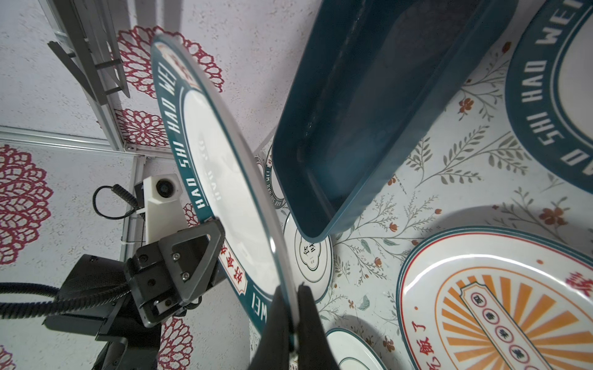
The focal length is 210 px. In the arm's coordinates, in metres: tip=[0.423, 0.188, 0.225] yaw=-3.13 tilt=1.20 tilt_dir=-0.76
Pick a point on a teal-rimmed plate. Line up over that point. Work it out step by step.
Teal-rimmed plate: at (495, 288)
Going straight down, the gripper lands at: (485, 264)
Error right in the image ≈ 0.003 m
Error up in the image ≈ -0.019 m
Image right, in the arm's axes = (cos(yaw), sin(yaw)) = (cos(-3.13), sin(-3.13)) = (-1.000, -0.012)
Image up, in the arm's axes = (-sin(yaw), cos(yaw)) = (0.012, -1.000)
Move = error right × image right + error up × image up = 0.003 × (-1.000, -0.012) + (-0.019) × (0.012, -1.000) = (-0.003, 0.019) m
New position = tip + move = (0.423, 0.188) + (-0.003, 0.019) = (0.420, 0.207) m
Length of the move = √((-0.003)² + 0.019²) = 0.019 m
Lined up to begin with (within 0.02 m)? 0.019 < 0.02, so yes
